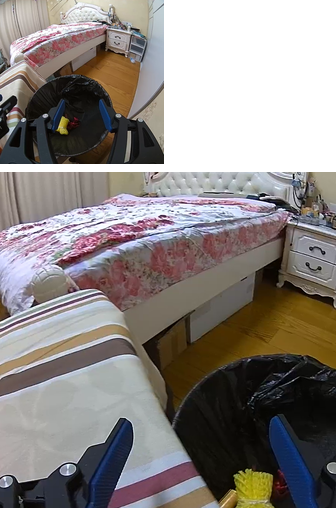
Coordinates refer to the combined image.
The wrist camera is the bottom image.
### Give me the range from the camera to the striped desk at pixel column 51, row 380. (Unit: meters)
0.205

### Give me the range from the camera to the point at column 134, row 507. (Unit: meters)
0.114

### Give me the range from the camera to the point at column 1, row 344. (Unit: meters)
0.269

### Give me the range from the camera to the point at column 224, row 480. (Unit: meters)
0.268

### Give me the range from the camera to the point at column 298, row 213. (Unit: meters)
1.489

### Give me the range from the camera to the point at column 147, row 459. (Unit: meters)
0.140

